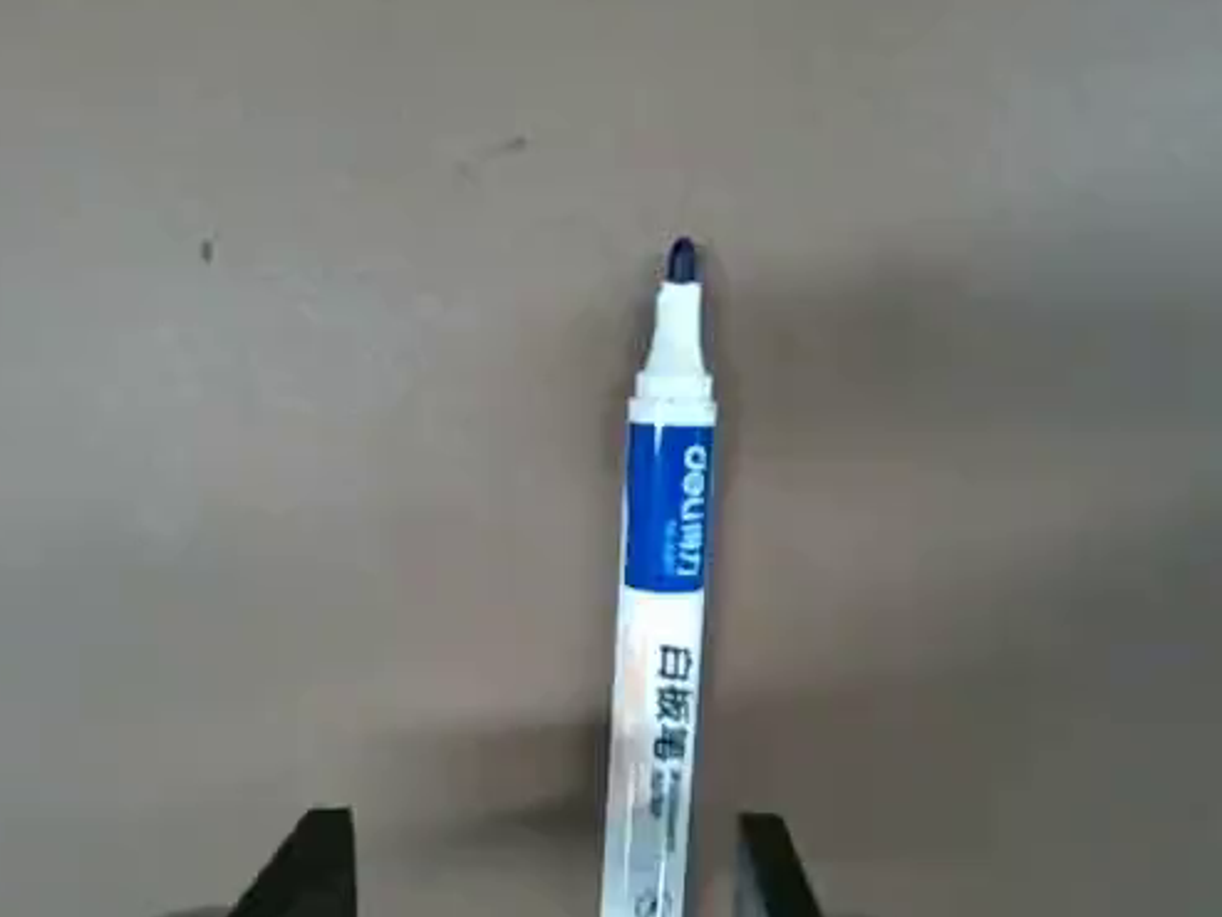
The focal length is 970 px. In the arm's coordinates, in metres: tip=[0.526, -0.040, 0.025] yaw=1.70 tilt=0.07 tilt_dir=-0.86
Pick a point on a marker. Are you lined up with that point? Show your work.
Marker: at (670, 407)
Going straight down, the gripper lands at: (566, 784)
Error right in the image ≈ 0.019 m
Error up in the image ≈ 0.070 m
Image right, in the arm's axes = (cos(yaw), sin(yaw)) = (cos(1.70), sin(1.70)) = (-0.129, 0.992)
Image up, in the arm's axes = (-sin(yaw), cos(yaw)) = (-0.992, -0.129)
Move = error right × image right + error up × image up = 0.019 × (-0.129, 0.992) + 0.070 × (-0.992, -0.129) = (-0.072, 0.010) m
New position = tip + move = (0.526, -0.040) + (-0.072, 0.010) = (0.454, -0.030) m
Distance to move = √((-0.072)² + 0.010²) = 0.073 m
Lined up (within 0.02 m)? 0.073 ≥ 0.02, so no
